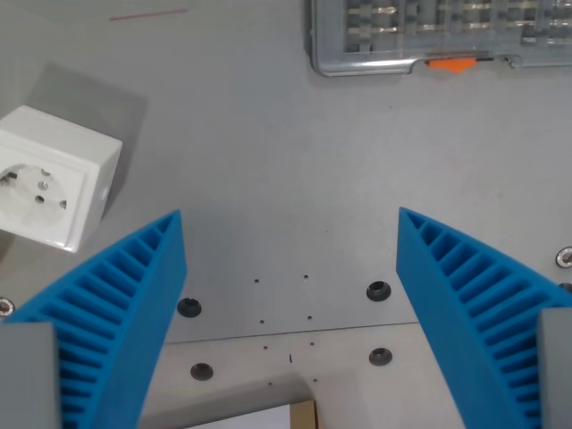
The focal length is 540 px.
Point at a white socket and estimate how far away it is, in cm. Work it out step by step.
Location: (58, 164)
Edges: (29, 238), (65, 120)
Apparent size = sqrt((65 - 29)^2 + (238 - 120)^2) = 123 px
True size: about 7.4 cm
Distance from the camera = focal length * true size / apparent size = 540 * 7.4 / 123 = 32.5 cm
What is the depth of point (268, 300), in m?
0.396
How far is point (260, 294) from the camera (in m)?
0.394
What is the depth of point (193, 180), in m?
0.354
